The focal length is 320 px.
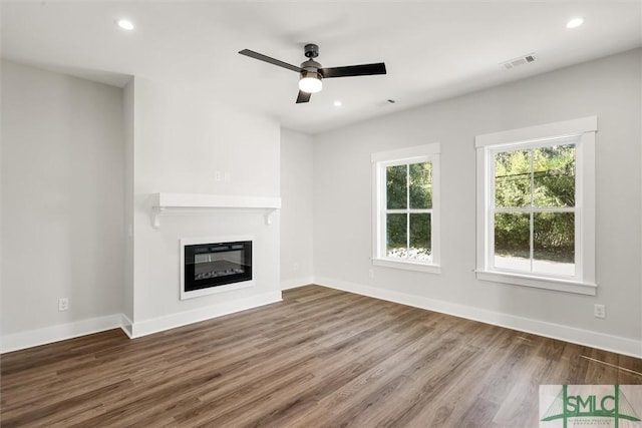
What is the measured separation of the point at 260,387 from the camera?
2334mm

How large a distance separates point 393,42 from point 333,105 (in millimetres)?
1596

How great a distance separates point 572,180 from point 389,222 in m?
2.26

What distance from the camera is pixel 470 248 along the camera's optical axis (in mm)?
3822

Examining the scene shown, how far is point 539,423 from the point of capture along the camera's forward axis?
1918 millimetres

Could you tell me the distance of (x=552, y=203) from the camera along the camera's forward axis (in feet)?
10.9

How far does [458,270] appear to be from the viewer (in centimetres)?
393

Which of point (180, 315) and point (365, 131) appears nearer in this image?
point (180, 315)

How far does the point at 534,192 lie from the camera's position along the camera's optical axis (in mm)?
3455

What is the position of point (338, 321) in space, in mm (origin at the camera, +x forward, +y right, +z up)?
(3744, 207, -1267)

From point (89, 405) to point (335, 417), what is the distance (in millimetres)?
1644

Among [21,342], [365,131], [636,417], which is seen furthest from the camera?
[365,131]

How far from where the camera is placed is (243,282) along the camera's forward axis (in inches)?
165

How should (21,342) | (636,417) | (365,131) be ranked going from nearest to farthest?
(636,417) → (21,342) → (365,131)

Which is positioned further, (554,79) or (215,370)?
(554,79)

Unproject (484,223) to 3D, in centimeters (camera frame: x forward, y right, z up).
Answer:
(372, 191, -11)

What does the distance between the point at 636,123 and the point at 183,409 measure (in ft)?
14.0

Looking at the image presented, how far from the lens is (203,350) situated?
2.96 meters

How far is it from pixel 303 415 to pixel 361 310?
7.35 feet

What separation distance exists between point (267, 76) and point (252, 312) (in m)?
2.83

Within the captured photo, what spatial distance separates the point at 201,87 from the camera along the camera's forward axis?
143 inches

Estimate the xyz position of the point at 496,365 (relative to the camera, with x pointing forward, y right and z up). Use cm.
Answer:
(266, 147, -127)

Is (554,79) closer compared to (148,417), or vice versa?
(148,417)
